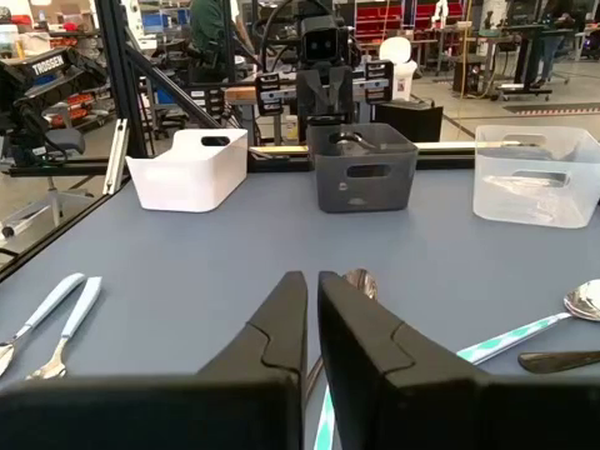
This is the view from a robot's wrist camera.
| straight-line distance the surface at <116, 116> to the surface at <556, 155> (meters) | 0.74 |
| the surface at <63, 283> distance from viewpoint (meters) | 0.40 |
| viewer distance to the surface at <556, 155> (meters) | 0.65 |
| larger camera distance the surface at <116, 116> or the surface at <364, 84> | surface at <116, 116> |
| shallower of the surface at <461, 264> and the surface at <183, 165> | surface at <461, 264> |
